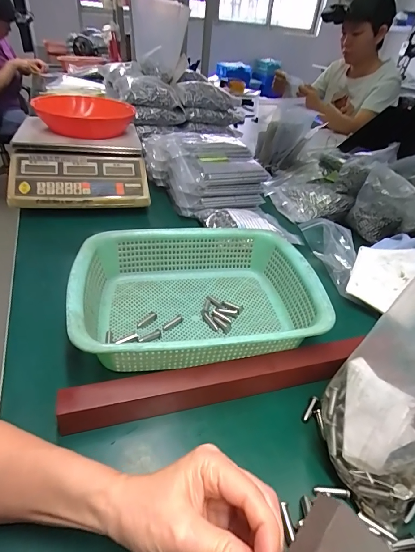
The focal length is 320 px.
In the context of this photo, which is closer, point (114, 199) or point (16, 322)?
point (16, 322)

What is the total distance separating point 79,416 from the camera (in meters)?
0.295

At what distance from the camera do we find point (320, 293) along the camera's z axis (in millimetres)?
387

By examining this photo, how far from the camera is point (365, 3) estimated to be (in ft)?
3.523

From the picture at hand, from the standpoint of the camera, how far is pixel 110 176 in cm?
64.9

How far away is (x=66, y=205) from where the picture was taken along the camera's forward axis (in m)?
0.608

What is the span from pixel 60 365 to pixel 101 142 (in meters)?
0.490

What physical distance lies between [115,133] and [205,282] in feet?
1.375

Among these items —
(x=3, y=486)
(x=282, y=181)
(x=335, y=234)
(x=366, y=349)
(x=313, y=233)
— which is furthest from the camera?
(x=282, y=181)

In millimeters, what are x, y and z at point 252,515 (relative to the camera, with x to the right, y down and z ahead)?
(26, 136, 182)

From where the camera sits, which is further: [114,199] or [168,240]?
[114,199]

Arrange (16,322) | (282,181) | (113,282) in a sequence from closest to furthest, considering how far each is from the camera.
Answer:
(16,322) < (113,282) < (282,181)

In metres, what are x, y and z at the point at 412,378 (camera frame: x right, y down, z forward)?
(0.155, 0.077, 0.241)

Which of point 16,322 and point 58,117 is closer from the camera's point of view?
point 16,322

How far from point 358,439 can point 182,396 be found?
16.3 cm

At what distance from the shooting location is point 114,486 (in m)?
0.217

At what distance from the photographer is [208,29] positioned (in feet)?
3.879

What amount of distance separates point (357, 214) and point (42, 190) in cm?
62.9

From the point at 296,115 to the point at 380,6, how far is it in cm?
58.5

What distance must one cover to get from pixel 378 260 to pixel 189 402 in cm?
36.2

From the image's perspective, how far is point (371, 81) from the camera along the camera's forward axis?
122.5cm

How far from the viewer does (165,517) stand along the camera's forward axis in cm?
19.0

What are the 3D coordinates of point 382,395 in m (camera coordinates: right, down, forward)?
(0.151, 0.103, 0.276)
